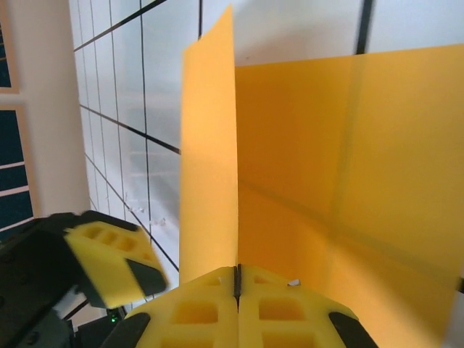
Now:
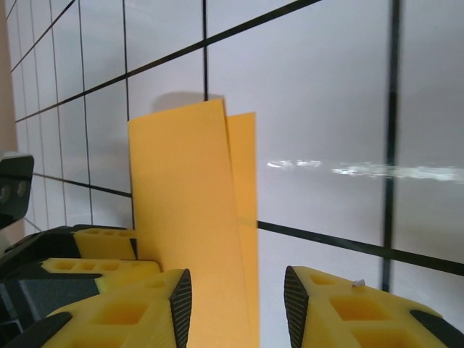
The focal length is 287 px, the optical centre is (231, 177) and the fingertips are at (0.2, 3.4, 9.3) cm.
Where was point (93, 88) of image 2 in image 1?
[151, 4]
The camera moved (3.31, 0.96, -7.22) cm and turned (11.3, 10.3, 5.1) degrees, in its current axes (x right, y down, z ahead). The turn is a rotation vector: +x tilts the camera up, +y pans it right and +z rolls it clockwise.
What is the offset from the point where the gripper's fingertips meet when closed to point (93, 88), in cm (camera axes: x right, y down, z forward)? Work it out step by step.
Match in image 1: (151, 4)
Lens distortion: small, but there's too little parallax to triangulate reliably
Depth ≈ 28.6 cm
Right of the camera ≈ -13.9 cm
Down from the camera ≈ -8.9 cm
Offset = (right, down, depth) - fingertips = (-13.9, -8.9, 28.6) - (0.2, 3.4, 9.3) = (-14.1, -12.3, 19.3) cm
Would closing now pinch that exact spot? no
